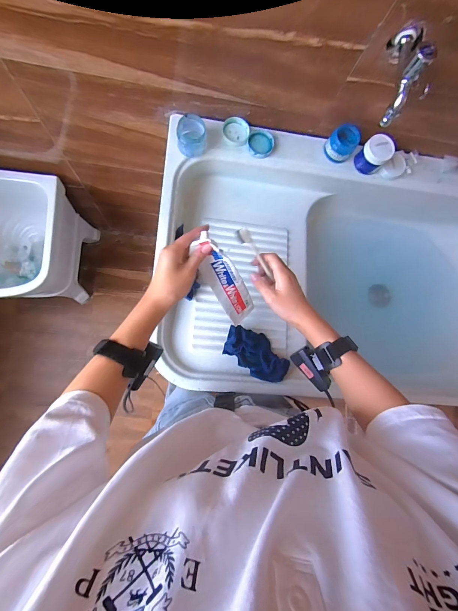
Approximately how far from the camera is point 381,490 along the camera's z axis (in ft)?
0.803

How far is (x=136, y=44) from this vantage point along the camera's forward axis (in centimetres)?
49.4

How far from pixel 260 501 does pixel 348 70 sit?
643 mm

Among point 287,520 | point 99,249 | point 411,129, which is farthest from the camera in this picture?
point 99,249

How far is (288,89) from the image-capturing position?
1.801 feet

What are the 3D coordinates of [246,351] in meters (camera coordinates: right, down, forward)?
(0.035, 0.093, 0.603)

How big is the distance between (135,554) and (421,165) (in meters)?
0.856

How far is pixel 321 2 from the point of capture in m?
0.410

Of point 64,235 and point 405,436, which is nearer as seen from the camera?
point 405,436

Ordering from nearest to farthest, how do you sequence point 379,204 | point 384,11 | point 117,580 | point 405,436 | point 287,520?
point 117,580 < point 287,520 < point 405,436 < point 384,11 < point 379,204

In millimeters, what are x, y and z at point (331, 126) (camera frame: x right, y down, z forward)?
(221, -385, 643)

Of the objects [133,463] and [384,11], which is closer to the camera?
[133,463]

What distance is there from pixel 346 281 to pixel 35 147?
1090 millimetres

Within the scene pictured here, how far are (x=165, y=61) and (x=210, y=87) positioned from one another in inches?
3.51

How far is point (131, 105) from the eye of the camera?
638 mm

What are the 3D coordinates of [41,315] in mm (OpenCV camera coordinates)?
(-806, 44, 1284)

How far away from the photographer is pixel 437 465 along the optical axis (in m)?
0.268

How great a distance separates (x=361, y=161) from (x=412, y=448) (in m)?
0.592

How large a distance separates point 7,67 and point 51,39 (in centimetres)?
13.3

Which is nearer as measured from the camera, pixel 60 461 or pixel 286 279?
pixel 60 461

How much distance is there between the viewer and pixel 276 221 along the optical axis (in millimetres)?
721

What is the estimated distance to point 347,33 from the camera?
447 millimetres

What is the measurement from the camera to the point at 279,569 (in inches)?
6.48
